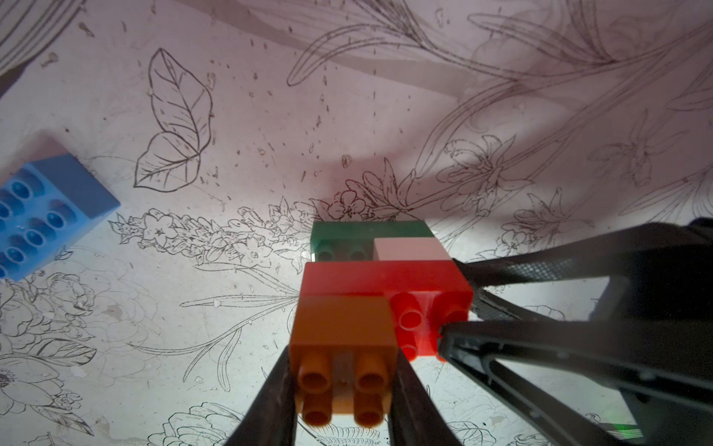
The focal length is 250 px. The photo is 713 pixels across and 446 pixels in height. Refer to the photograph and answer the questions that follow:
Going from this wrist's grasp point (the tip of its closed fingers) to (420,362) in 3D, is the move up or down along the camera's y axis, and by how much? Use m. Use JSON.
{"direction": "down", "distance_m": 0.047}

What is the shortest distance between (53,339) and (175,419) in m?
0.106

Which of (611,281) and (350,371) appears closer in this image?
(350,371)

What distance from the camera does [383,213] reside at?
137mm

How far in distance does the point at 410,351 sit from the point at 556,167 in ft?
0.376

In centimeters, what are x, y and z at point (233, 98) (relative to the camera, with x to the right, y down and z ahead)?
(-5.1, -5.1, 11.4)

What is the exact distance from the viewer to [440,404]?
0.203 metres

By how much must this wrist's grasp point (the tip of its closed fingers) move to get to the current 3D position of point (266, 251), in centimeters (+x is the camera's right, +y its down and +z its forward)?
(-4.6, -3.3, 5.0)

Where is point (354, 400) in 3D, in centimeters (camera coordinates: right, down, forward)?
(0.3, 5.2, 7.6)

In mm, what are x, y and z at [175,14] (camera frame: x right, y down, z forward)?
(-69, -78, 101)

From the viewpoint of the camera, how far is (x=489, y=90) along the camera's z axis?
0.371 feet

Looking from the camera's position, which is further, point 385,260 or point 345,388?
point 385,260

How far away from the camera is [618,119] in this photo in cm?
11.9

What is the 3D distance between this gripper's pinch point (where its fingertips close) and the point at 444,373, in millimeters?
133

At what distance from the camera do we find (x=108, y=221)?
137mm

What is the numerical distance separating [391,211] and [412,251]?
0.030 meters

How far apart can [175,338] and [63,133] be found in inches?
5.03

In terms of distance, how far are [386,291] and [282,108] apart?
88 millimetres

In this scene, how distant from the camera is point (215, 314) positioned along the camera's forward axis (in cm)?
16.4

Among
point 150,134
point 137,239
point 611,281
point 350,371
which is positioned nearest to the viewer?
point 350,371

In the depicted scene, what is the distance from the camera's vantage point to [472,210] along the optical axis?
0.136 metres

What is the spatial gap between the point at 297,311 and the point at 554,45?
0.478 feet

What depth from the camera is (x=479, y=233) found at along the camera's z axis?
14.2 cm

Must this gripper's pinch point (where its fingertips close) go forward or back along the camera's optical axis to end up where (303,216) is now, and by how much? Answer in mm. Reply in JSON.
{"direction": "forward", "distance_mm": 42}

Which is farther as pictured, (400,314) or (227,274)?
(227,274)

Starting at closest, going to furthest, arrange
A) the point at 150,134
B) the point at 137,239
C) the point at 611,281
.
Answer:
the point at 611,281 → the point at 150,134 → the point at 137,239

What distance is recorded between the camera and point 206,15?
10.2cm
